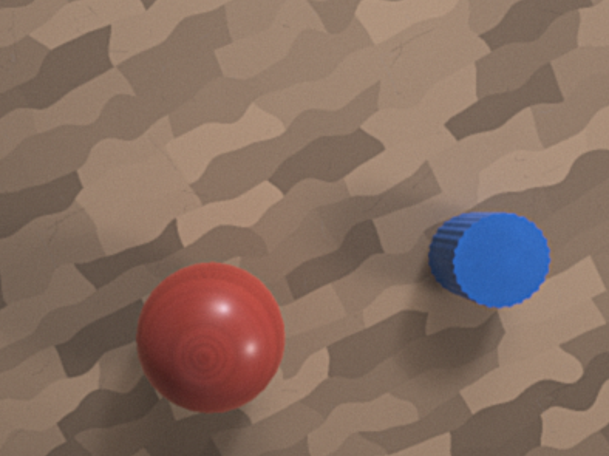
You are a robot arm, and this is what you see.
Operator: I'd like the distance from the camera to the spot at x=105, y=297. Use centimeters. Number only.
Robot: 24.5
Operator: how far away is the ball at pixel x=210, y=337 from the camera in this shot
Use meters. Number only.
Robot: 0.185
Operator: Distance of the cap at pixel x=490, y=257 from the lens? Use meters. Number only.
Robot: 0.233
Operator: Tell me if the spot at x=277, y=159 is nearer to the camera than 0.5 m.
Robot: Yes
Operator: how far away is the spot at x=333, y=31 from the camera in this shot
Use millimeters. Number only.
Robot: 254
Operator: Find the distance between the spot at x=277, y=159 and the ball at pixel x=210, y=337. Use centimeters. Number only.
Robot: 10.6
